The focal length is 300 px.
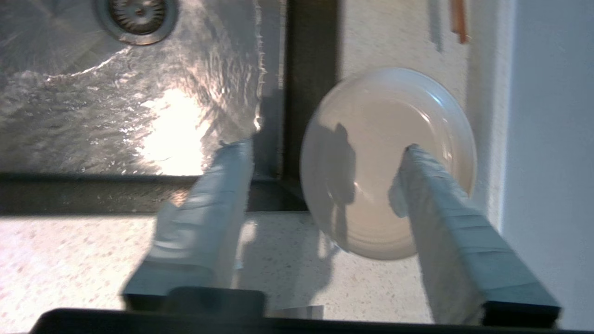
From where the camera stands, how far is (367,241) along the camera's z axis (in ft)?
1.006

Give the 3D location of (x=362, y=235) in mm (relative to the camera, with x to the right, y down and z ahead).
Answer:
(66, 70, 307)

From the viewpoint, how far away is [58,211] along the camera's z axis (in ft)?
0.894

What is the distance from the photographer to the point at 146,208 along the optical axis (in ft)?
0.961

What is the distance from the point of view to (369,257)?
30.5cm

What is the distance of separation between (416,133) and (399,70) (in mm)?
69

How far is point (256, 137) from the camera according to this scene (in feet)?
1.655

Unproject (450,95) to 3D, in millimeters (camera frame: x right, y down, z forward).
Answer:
(162, -77, 316)

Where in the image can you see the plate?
(371, 139)

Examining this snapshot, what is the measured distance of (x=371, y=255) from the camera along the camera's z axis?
30.4cm

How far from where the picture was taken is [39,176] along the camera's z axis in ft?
1.365

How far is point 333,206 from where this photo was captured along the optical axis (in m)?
0.302
